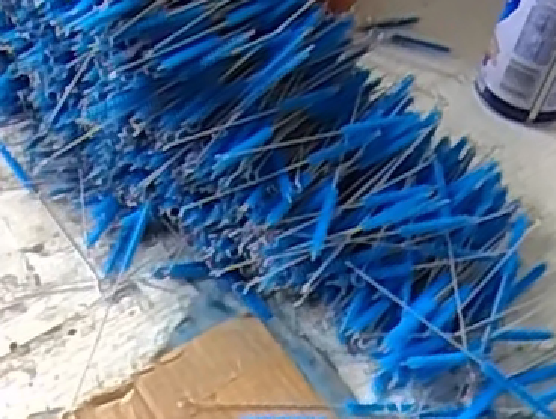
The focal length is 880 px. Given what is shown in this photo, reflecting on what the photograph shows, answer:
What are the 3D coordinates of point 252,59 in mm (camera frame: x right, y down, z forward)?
(-14, -83, 487)

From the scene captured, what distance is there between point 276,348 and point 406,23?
0.306 meters

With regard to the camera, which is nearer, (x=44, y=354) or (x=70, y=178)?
(x=44, y=354)

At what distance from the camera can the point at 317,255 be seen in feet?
1.550

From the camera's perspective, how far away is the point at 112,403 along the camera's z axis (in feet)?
1.479

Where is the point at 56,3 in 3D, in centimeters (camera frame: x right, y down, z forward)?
(-11.9, -11.1, 46.2)

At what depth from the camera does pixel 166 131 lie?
464mm

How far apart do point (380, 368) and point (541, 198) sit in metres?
0.183

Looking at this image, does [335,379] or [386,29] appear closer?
[335,379]

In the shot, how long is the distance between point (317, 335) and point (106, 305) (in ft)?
0.386

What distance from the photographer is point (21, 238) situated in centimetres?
51.3

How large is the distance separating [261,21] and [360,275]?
5.94 inches

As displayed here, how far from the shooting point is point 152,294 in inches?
19.69

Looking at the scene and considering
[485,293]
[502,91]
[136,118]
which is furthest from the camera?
[502,91]

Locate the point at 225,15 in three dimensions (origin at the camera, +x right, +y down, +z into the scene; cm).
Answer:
(-2.9, -10.8, 48.9)

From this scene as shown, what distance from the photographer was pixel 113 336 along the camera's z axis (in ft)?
1.582

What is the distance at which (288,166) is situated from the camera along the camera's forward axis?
488mm

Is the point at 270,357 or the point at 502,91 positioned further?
the point at 502,91

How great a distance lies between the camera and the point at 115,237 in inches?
20.03

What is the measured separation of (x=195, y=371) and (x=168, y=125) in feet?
0.424

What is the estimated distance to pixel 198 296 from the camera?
50.0 centimetres

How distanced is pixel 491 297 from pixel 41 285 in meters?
0.251

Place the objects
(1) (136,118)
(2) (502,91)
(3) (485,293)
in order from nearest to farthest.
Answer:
(1) (136,118) → (3) (485,293) → (2) (502,91)
